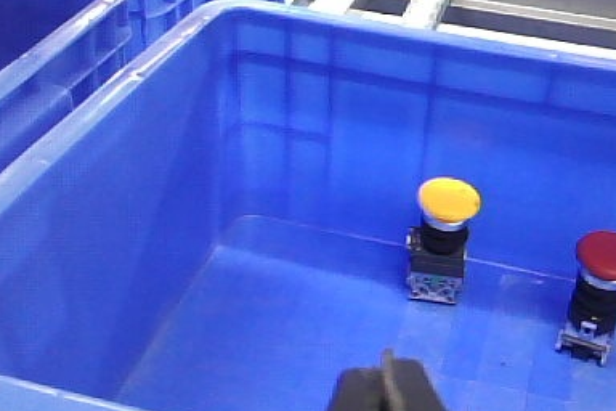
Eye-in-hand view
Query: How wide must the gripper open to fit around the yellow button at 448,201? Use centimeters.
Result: 4 centimeters
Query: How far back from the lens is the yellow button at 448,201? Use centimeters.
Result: 45 centimeters
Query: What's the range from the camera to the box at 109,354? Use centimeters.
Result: 40 centimeters
